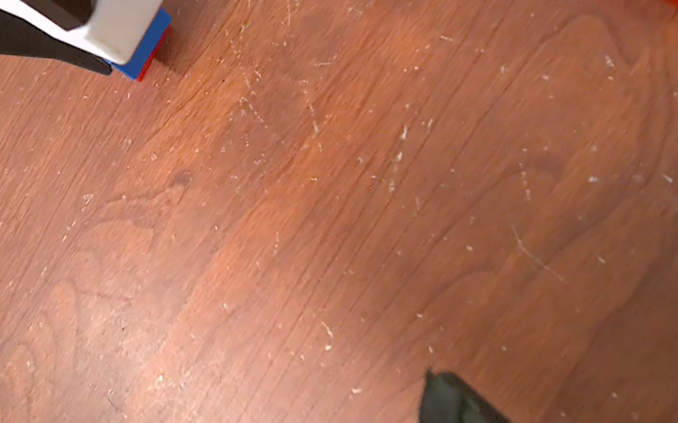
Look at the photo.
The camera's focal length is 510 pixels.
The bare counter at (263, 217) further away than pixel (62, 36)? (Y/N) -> Y
